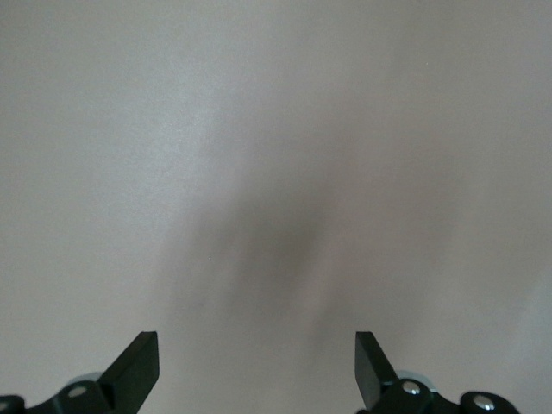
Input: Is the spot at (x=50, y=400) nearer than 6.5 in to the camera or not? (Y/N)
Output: Y
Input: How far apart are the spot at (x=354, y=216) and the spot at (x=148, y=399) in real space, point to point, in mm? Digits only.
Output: 271
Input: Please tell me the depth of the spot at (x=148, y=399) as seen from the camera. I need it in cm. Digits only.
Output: 32.3
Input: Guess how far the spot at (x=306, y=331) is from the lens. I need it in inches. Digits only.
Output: 13.6
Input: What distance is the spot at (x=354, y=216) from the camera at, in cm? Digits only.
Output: 33.9
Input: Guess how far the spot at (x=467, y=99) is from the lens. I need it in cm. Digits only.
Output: 34.5
